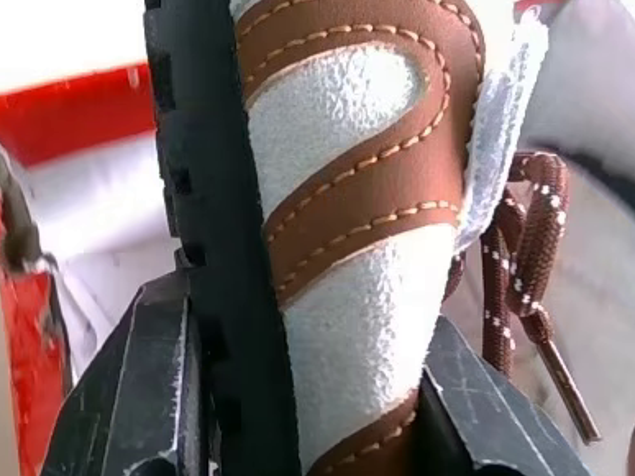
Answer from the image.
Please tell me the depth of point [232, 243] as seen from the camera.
75 mm.
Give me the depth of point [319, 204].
66 mm.
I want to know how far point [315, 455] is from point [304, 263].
20 mm.
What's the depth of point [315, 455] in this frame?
67 mm.
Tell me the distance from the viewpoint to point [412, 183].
65 mm.
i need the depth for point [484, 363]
73 mm.
